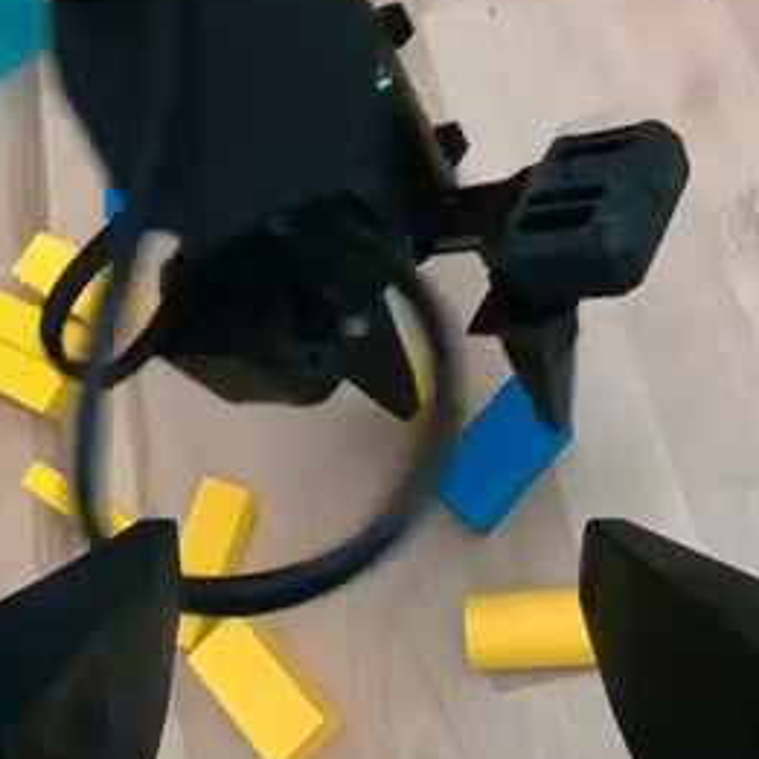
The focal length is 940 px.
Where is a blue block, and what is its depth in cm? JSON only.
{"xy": [510, 446], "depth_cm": 38.4}
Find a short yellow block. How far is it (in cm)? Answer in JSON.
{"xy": [219, 521], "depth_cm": 42.9}
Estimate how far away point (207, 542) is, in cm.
42.8
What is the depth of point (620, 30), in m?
0.465
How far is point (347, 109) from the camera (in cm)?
18.6
